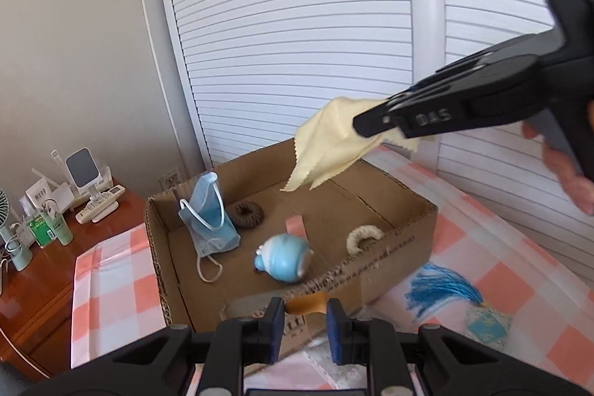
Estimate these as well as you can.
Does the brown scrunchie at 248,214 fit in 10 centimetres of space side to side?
Yes
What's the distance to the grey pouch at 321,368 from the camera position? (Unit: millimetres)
239
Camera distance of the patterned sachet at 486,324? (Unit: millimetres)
232
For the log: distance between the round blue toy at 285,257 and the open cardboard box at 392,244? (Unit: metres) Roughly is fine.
0.09
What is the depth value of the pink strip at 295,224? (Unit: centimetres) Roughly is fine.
36
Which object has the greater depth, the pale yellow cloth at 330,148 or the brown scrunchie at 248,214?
brown scrunchie
